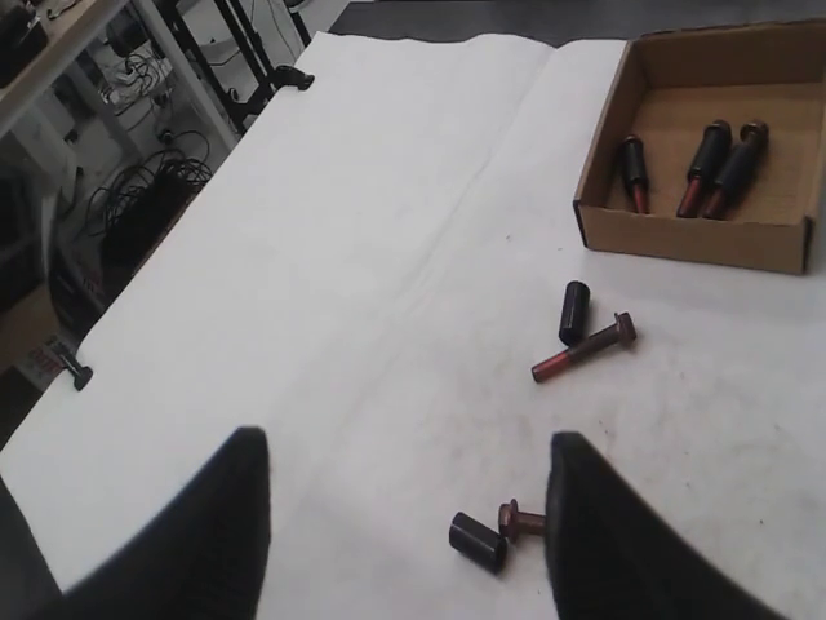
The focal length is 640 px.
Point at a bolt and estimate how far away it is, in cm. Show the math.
Pixel: (621, 332)
Opposite edges: (539, 383), (633, 323)
Span in pixels = sqrt((633 - 539)^2 + (383 - 323)^2) = 112 px
Actual span: about 6.5 cm
Depth = focal length * actual span / span in pixels = 640 * 6.5 / 112 = 37.1 cm
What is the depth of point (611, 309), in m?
0.39
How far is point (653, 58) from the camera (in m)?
0.48
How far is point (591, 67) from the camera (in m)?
0.54
